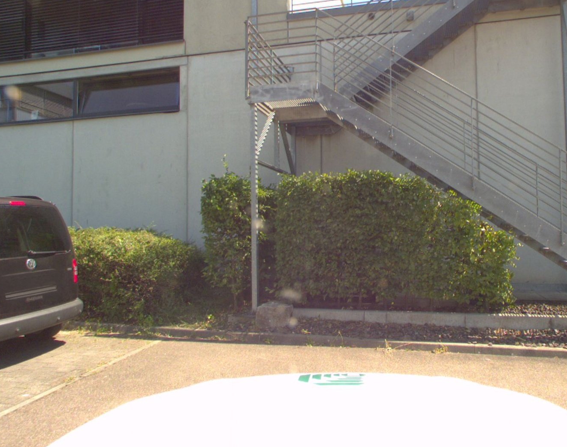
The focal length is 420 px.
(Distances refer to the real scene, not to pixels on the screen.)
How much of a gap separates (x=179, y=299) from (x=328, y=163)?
369 centimetres

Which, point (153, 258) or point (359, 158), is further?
point (359, 158)

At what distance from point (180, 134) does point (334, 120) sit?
12.3 feet

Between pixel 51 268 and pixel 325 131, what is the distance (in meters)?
5.05

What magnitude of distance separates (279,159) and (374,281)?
3624 millimetres

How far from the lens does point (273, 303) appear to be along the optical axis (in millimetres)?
5930

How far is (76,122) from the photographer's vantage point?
9.89 m

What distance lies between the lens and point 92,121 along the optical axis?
9.75 m

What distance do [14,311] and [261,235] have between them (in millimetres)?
3186

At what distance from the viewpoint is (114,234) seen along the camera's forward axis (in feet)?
22.1

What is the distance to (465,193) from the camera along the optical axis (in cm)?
514

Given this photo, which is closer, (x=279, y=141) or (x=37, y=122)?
(x=279, y=141)

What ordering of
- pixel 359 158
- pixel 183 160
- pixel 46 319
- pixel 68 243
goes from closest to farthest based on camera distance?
pixel 46 319, pixel 68 243, pixel 359 158, pixel 183 160

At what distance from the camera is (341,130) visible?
7.93 metres

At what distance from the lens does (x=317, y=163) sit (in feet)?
26.5

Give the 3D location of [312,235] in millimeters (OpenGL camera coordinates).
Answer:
(433, -161, -5751)

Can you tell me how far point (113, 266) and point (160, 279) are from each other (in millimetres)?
737

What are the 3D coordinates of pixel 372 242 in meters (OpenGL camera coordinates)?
(1.21, -0.25, -5.50)

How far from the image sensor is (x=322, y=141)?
26.6 feet

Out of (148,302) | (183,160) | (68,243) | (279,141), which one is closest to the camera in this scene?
(68,243)

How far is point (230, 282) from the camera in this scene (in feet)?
20.8

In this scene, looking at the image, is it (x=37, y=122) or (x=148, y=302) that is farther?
(x=37, y=122)

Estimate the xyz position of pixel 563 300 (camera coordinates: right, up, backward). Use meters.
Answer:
(3.99, -1.09, -5.55)
